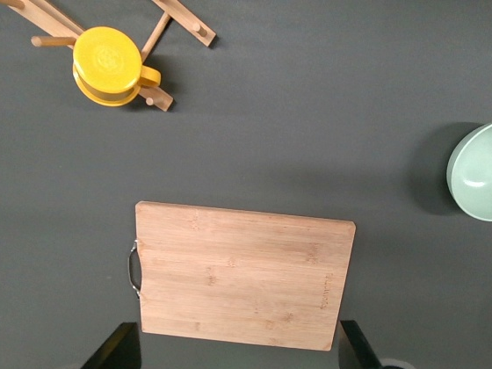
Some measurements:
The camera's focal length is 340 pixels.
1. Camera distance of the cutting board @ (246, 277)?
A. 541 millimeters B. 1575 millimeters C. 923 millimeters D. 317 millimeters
A
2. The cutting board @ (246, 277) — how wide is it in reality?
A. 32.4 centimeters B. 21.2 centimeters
A
